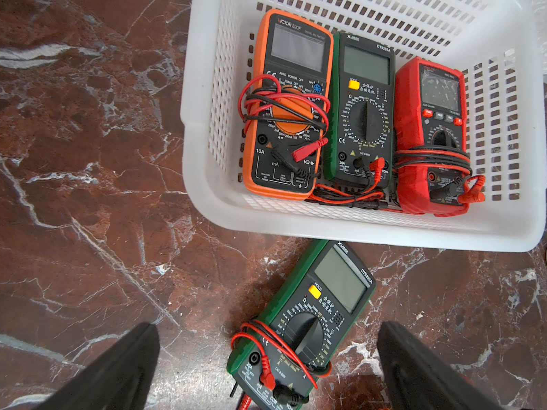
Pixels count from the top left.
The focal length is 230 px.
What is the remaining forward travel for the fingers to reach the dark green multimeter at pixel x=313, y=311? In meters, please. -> approximately 0.100 meters
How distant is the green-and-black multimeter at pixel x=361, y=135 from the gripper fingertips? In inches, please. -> approximately 9.2 inches
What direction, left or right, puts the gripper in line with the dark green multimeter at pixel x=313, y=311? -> right
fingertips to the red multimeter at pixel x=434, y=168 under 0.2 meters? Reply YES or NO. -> NO
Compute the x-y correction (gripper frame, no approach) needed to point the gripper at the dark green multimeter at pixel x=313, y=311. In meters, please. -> 0.047 meters to the right, then 0.108 meters down
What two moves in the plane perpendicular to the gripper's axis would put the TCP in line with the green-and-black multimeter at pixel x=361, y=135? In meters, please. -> 0.107 meters to the right, then 0.035 meters up
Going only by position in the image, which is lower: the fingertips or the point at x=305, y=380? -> the point at x=305, y=380
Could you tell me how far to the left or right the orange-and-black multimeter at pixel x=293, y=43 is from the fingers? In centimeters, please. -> 2.6 centimeters to the right
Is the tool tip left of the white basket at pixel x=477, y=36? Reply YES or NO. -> YES
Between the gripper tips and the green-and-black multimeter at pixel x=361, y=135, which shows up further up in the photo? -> the green-and-black multimeter at pixel x=361, y=135
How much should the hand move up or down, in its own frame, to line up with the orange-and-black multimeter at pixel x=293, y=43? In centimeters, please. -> 11.9 centimeters up
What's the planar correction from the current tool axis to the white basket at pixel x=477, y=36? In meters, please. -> 0.256 meters to the right, then 0.132 meters up
